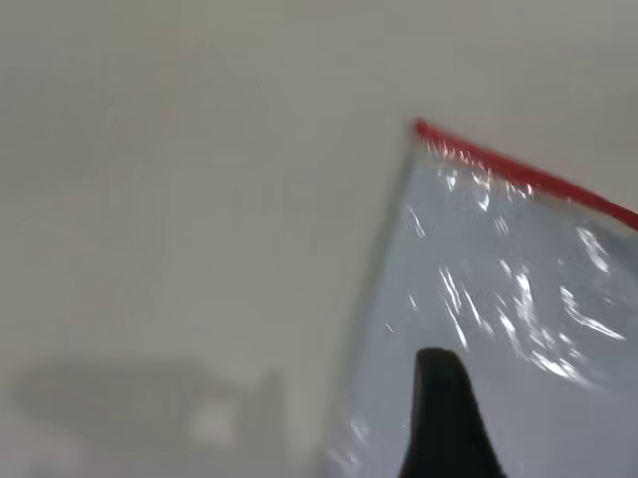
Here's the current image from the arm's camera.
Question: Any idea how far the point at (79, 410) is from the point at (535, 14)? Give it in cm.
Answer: 40.2cm.

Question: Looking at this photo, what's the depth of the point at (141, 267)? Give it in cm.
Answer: 38.1cm.

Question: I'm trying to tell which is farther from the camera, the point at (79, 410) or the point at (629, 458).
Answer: The point at (629, 458).

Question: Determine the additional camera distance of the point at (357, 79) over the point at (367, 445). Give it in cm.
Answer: 5.9cm.

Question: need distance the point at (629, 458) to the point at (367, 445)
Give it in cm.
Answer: 16.9cm.

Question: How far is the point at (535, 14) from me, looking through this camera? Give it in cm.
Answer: 48.3cm.

